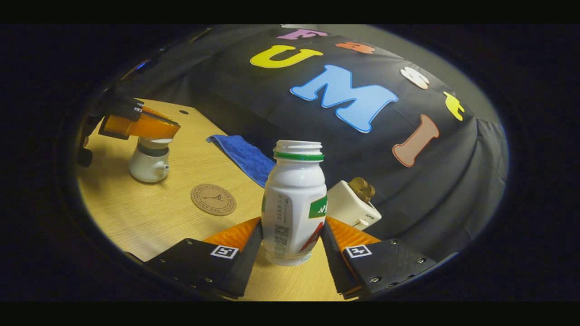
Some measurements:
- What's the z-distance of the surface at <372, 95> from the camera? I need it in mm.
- About 406 mm.
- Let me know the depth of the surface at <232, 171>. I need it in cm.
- About 34.4 cm.
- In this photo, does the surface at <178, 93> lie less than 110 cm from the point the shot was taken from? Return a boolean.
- True
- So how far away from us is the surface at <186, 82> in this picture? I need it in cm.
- About 53.8 cm.
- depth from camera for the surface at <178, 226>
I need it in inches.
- About 5.7 in.
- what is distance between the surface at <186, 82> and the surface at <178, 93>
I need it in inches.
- About 3.5 in.
